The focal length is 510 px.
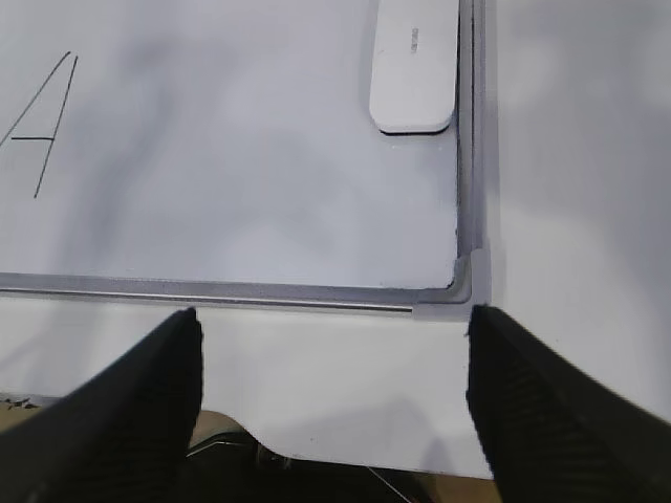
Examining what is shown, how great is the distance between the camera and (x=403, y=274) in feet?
1.16

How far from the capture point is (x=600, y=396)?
0.08m

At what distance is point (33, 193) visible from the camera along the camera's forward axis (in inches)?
17.49

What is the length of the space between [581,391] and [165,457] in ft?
0.25

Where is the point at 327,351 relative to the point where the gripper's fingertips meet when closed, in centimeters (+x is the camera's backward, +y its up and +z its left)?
(-22.9, -5.6, 0.6)

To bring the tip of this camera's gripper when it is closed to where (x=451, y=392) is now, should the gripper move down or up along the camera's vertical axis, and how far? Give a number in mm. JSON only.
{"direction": "down", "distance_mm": 76}

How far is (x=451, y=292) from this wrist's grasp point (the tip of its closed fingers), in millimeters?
227

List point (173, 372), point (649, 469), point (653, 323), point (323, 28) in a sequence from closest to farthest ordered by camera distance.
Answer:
point (649, 469), point (173, 372), point (653, 323), point (323, 28)

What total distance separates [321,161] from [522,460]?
0.32 meters

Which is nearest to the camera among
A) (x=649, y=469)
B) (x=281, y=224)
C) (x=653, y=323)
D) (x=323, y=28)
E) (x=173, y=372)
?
(x=649, y=469)

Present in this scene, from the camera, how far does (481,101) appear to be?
38.9 cm

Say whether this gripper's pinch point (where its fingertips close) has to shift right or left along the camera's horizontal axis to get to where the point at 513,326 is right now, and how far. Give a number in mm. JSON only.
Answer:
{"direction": "right", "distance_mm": 37}

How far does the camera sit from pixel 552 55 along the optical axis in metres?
0.39

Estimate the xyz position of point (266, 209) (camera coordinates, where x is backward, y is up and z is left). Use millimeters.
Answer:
(-392, 18, 54)

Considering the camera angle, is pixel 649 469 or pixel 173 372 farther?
pixel 173 372

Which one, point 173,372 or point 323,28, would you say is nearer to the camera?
point 173,372

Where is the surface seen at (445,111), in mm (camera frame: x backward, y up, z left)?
(-370, 87, -77)

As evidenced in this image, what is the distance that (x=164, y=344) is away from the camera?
0.10m

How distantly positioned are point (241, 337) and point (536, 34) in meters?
0.32

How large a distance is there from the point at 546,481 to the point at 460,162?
12.09 inches

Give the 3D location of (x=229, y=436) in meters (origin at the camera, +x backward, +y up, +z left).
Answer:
(-0.353, -0.139, 0.074)

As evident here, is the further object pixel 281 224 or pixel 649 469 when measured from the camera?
pixel 281 224

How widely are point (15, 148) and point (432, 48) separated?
375 mm

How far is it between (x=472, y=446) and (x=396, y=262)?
0.12m

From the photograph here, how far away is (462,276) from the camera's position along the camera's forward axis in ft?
1.11

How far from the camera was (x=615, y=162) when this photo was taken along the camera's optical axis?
355mm

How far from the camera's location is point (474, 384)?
0.11m
